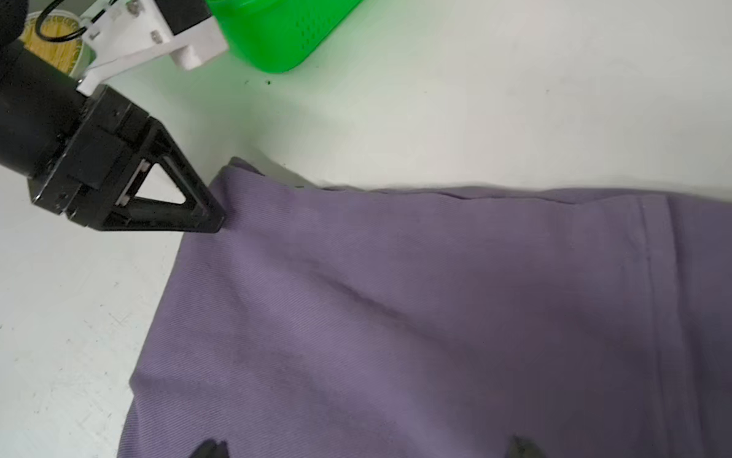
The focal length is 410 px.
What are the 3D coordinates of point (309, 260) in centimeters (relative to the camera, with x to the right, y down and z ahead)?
(-4.1, 2.1, 29.5)

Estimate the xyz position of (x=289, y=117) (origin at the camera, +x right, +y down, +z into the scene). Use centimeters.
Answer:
(-6.9, -9.3, 37.1)

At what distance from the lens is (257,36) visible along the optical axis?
0.340 meters

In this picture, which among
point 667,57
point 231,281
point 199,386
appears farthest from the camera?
point 667,57

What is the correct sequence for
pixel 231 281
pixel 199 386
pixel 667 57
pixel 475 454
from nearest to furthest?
pixel 475 454 → pixel 199 386 → pixel 231 281 → pixel 667 57

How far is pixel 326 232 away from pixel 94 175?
144 millimetres

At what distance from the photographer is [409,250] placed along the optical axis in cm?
28.4

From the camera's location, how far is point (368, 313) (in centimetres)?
27.2

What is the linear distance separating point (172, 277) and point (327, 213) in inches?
4.64

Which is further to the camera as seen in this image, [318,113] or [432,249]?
[318,113]

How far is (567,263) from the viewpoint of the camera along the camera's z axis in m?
0.264

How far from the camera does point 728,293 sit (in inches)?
9.45

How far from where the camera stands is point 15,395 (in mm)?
309

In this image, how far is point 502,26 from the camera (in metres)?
0.368

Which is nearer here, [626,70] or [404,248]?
[404,248]

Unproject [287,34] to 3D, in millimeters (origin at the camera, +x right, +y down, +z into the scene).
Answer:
(-67, -155, 352)

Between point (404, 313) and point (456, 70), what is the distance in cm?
20.6

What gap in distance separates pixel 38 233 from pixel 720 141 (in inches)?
21.69

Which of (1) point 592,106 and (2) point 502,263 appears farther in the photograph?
(1) point 592,106

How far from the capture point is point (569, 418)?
22.8 cm

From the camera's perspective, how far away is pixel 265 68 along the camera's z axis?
0.387 m

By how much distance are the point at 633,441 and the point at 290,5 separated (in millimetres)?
357

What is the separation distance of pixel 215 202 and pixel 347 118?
0.444 feet
